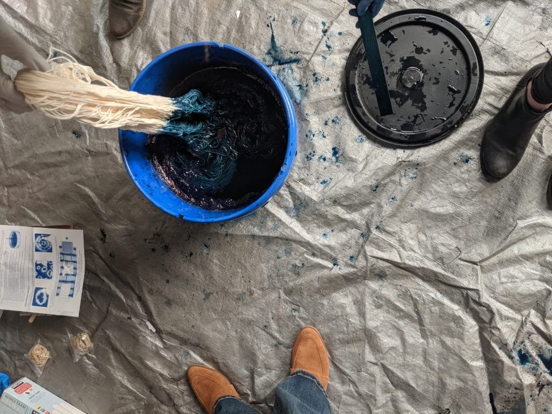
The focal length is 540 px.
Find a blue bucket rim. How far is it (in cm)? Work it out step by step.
Position in the image: (289, 149)
Opposite edges: (216, 43), (241, 216)
Size in pixels = √((241 − 216)² + (216 − 43)²) = 175 px
Physical size ≈ 30.9 cm
Depth = focal length × physical size ÷ size in pixels = 540 × 30.9 ÷ 175 = 95.3 cm
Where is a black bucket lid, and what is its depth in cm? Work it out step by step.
Position in the image: (416, 78)
Opposite edges: (370, 136), (460, 24)
Size in pixels = √((460 − 370)² + (136 − 24)²) = 144 px
Physical size ≈ 27.9 cm
Depth = focal length × physical size ÷ size in pixels = 540 × 27.9 ÷ 144 = 104.6 cm
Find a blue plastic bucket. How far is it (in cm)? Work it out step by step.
Position in the image: (170, 80)
Opposite edges: (175, 215), (220, 43)
Size in pixels = √((220 − 175)² + (215 − 43)²) = 178 px
Physical size ≈ 32.3 cm
Depth = focal length × physical size ÷ size in pixels = 540 × 32.3 ÷ 178 = 98.0 cm
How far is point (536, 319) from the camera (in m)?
1.034
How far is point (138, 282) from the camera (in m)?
1.130
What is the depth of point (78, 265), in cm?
112.9
